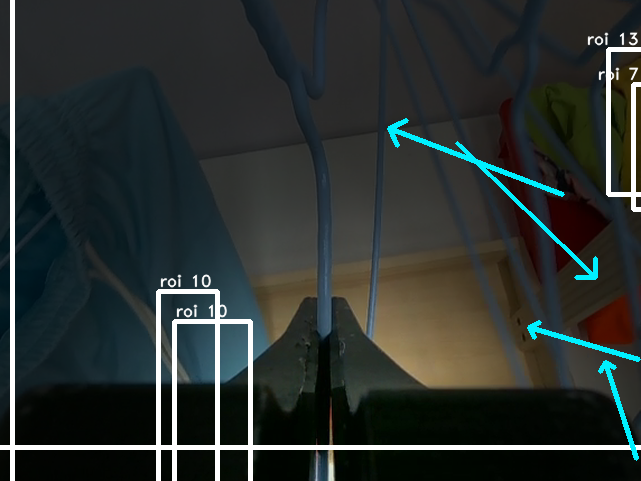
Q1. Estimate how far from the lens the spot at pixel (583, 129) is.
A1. That's 56.3 cm.

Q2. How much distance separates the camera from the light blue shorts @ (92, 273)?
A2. The camera is 29.5 cm from the light blue shorts @ (92, 273).

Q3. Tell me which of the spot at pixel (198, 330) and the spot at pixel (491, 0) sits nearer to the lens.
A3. The spot at pixel (198, 330) is closer.

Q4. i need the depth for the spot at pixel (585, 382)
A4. Looks like 52.3 cm.

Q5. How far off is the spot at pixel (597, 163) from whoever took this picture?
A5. The camera is 57.2 cm from the spot at pixel (597, 163).

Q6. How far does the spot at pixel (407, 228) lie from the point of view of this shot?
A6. Maybe 64.8 cm.

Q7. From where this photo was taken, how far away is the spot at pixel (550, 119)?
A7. Estimated at 59.0 cm.

